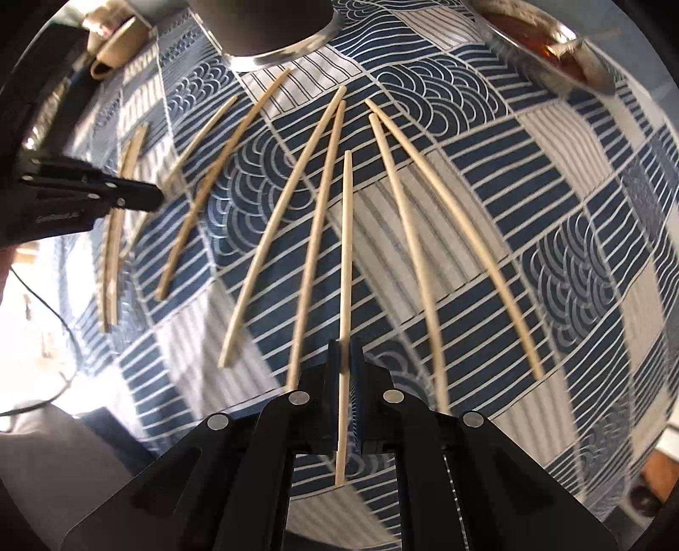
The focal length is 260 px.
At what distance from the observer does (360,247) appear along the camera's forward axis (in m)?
0.13

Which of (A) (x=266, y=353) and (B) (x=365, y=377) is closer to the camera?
(B) (x=365, y=377)

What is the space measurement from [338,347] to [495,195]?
0.12 metres

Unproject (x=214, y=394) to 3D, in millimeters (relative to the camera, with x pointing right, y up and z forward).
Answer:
(-78, -71, 140)

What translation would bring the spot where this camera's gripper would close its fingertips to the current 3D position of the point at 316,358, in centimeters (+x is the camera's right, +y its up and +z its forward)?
(-1.3, -0.4, 0.2)

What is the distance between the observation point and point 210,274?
0.14 metres

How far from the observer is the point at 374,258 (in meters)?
0.13

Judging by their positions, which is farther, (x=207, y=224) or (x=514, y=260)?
(x=207, y=224)

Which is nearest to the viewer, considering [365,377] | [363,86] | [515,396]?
[365,377]

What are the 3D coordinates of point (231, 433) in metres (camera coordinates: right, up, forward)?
(-0.031, -0.044, 0.062)

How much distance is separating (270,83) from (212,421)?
20.6 centimetres

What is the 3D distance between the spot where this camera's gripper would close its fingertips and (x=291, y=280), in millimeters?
46

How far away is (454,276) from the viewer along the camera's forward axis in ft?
0.40

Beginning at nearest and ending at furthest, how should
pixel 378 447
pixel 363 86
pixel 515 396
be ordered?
pixel 378 447 < pixel 515 396 < pixel 363 86

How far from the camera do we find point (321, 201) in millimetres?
133

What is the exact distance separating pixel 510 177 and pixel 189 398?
244 millimetres

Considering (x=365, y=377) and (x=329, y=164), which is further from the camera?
(x=329, y=164)

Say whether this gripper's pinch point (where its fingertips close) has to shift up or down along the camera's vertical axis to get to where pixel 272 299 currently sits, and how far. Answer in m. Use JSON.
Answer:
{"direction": "up", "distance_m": 0.027}

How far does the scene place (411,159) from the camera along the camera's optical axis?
12.8 cm

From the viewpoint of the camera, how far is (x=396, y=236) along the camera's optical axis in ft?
0.42

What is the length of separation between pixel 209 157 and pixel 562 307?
0.24 m

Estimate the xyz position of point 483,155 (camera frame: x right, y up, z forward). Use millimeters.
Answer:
(83, 72, 121)

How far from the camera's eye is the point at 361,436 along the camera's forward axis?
0.07 m

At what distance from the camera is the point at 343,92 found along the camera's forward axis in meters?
0.14

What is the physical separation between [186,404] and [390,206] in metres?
0.18

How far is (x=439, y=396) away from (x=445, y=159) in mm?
128

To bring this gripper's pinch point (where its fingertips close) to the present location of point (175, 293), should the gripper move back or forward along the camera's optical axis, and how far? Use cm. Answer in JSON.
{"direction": "forward", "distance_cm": 1.9}
